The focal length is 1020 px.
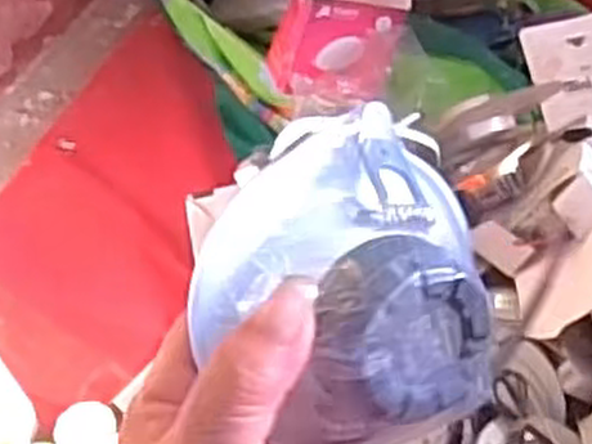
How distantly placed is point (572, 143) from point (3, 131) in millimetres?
644

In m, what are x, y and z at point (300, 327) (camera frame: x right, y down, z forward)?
(0.001, 0.028, 0.270)

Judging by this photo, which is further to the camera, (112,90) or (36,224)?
(112,90)

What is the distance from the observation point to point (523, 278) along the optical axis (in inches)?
33.23

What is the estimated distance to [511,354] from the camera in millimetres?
840

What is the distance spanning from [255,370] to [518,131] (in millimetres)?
656

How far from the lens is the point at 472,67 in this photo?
3.221ft

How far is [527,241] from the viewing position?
83.2cm

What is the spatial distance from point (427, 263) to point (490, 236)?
56.7cm

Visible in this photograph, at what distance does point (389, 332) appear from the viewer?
0.903ft

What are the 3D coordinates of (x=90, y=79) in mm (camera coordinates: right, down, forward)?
(-240, -167, 1222)

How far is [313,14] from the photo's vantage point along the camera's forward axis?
3.051ft

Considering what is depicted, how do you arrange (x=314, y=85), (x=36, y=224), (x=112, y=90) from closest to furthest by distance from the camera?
1. (x=314, y=85)
2. (x=36, y=224)
3. (x=112, y=90)

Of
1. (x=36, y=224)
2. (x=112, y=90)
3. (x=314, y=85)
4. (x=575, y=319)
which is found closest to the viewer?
(x=575, y=319)

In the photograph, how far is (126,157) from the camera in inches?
46.04

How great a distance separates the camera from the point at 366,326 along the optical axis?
27.2 cm

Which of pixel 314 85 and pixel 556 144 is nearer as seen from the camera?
pixel 556 144

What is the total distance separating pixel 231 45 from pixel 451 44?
0.221 metres

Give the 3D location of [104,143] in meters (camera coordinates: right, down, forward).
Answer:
(-0.217, -0.089, 1.178)

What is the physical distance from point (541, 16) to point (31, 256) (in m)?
0.620

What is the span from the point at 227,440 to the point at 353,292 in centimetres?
5.2

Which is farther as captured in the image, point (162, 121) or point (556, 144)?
point (162, 121)

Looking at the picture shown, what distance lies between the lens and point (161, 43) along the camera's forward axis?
1251 millimetres
